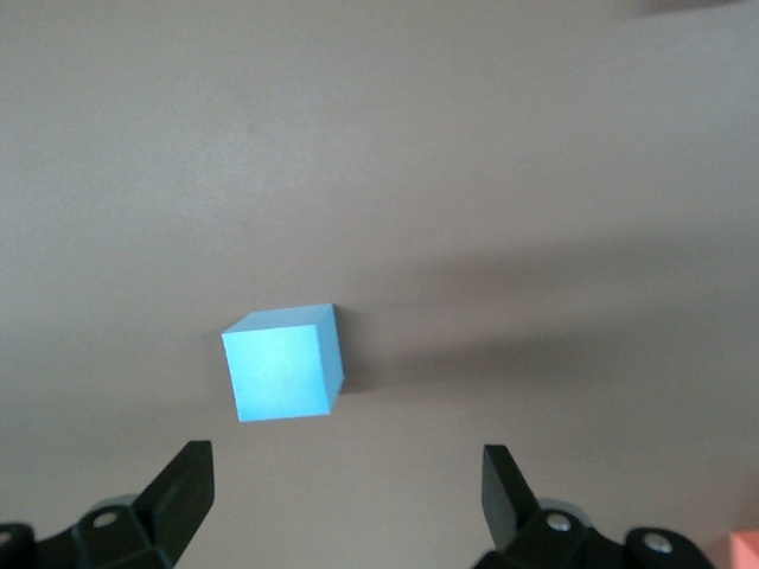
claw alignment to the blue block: Left 2 inches and up 0 inches
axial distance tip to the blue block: 4 inches
